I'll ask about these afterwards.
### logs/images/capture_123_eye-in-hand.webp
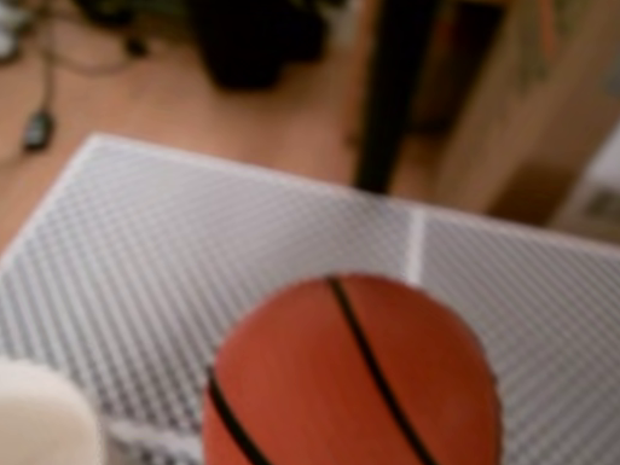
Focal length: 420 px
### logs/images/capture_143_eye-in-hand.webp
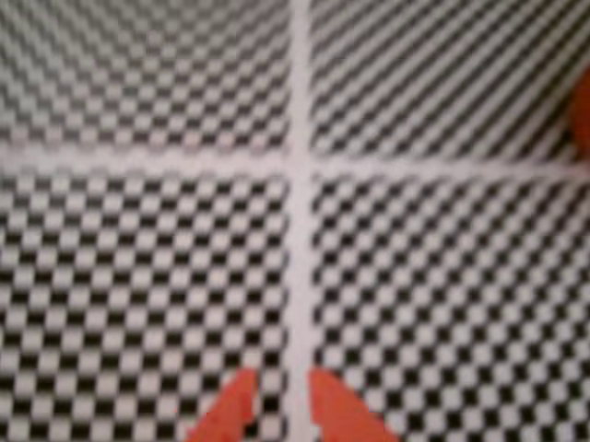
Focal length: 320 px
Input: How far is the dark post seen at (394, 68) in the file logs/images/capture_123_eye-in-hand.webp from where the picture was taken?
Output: 0.267 metres
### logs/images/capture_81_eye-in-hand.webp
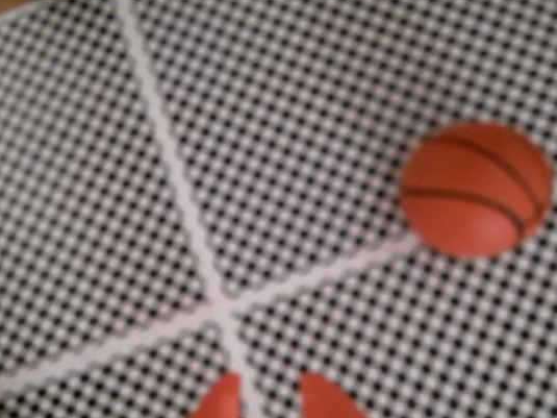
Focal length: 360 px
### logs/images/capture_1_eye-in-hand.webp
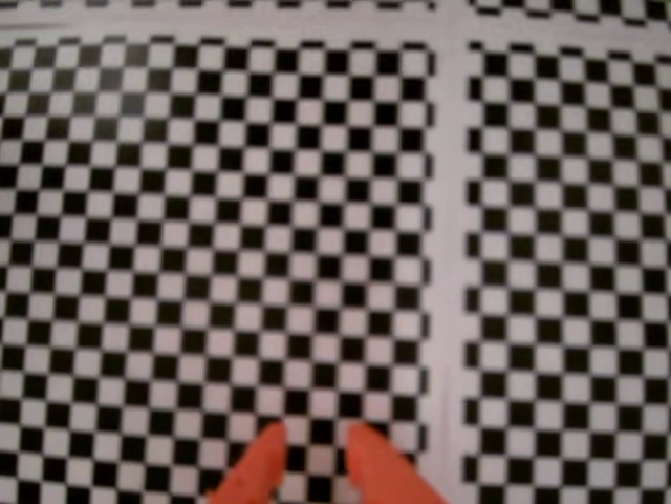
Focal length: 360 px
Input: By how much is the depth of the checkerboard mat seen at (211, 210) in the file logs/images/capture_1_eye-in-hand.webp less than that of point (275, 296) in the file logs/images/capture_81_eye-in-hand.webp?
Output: 0.105 metres
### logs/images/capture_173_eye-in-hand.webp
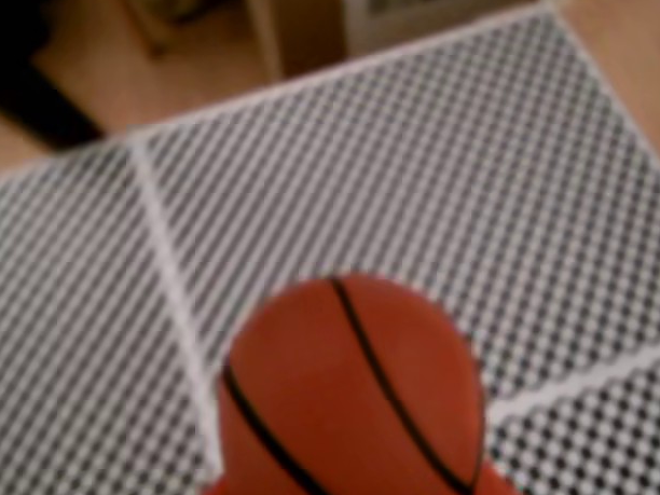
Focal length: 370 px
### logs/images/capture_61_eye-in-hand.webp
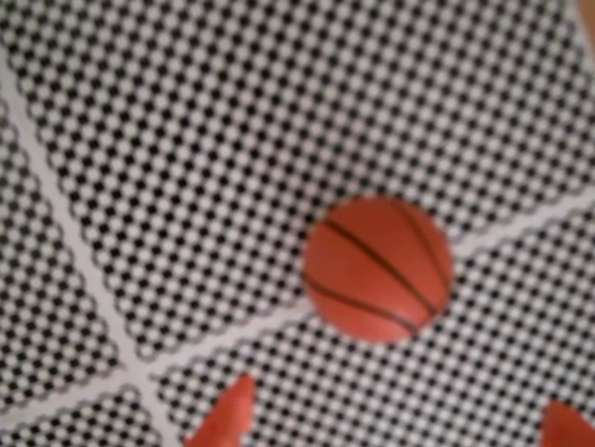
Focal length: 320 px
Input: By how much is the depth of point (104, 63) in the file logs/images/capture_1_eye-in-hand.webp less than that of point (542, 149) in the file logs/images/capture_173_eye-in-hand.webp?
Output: 0.121 metres
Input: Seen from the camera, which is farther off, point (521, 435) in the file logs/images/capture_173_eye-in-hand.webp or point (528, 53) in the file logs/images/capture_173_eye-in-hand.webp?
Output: point (528, 53) in the file logs/images/capture_173_eye-in-hand.webp
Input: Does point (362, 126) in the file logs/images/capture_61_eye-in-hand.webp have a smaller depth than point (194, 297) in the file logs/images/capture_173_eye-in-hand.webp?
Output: yes
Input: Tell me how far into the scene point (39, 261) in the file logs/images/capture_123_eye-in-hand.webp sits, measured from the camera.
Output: 0.296 metres
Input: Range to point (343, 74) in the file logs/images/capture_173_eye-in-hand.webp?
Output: 0.231 metres
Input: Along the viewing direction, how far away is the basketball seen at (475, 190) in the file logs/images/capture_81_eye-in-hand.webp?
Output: 0.141 metres
